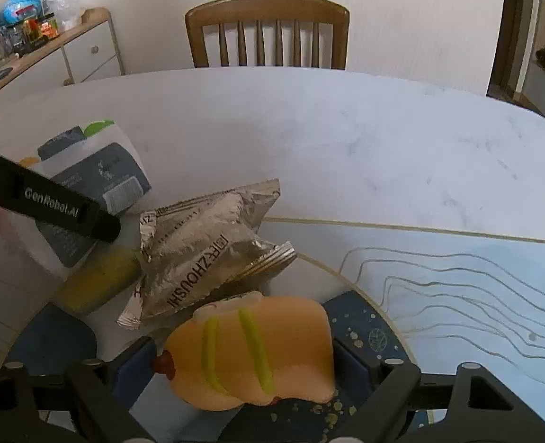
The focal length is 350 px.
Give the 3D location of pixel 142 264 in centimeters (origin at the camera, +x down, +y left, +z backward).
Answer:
(2.4, 7.6, -19.8)

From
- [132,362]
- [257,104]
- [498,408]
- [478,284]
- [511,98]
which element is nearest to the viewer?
[498,408]

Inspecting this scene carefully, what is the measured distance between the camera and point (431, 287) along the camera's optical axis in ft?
0.679

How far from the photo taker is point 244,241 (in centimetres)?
17.5

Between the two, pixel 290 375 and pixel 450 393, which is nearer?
pixel 450 393

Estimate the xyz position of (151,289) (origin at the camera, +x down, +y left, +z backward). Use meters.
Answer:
(0.035, 0.063, -0.175)

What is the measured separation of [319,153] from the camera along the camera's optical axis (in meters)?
0.308

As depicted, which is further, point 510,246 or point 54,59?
point 54,59

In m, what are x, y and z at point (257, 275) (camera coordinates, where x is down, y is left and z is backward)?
(0.027, 0.007, -0.176)

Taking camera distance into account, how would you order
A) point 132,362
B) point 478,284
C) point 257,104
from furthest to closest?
point 257,104, point 478,284, point 132,362

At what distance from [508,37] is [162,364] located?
327.0 centimetres

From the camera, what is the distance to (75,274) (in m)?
0.197

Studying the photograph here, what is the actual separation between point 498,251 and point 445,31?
105.2 cm

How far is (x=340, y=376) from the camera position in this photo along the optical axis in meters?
0.109

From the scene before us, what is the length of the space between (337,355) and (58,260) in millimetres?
174

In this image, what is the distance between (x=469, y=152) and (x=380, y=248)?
0.178m

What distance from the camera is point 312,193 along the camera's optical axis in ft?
0.889

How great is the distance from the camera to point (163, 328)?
7.12 inches

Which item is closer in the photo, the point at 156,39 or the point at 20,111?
the point at 20,111

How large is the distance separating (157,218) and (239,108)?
20.0 cm

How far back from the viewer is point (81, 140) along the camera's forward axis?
228 millimetres

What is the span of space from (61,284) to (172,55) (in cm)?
109.1

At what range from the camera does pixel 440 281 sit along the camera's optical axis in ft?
0.689
